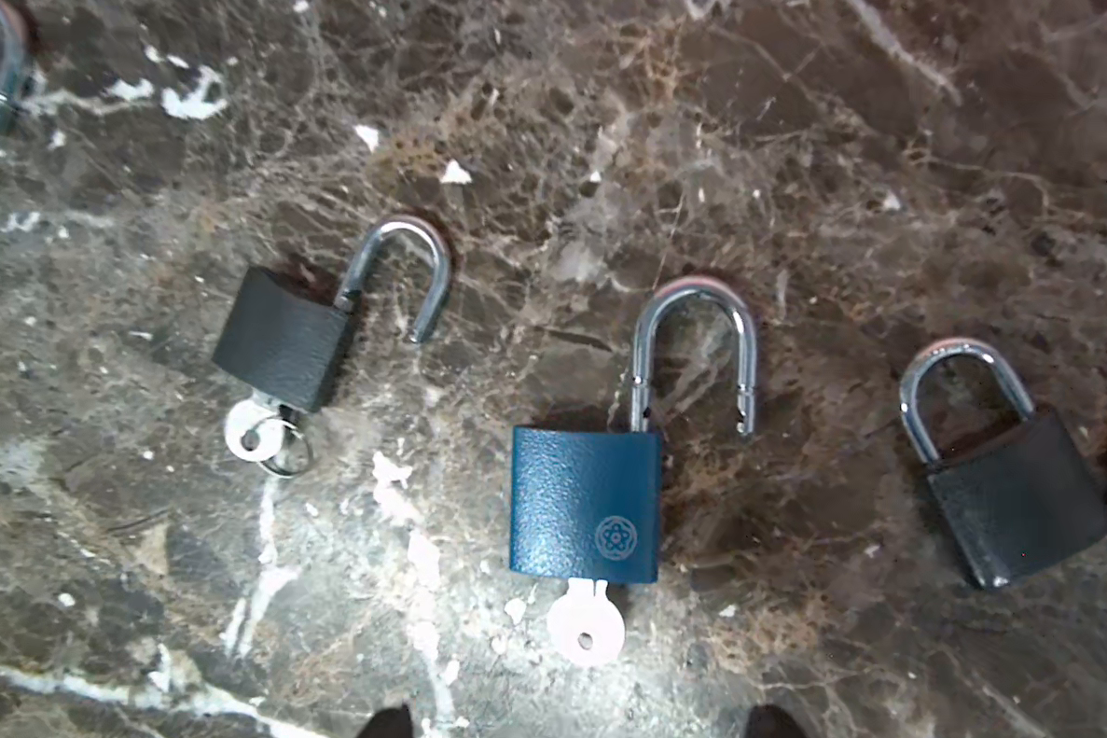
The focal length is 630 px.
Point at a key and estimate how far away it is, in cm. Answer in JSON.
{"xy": [585, 625], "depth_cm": 15.9}
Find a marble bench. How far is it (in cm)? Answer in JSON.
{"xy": [943, 46], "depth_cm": 14.9}
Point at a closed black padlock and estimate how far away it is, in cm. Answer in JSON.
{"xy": [1017, 498], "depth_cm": 13.6}
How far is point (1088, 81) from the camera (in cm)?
14.4
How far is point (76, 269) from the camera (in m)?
0.194
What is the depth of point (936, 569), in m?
0.151
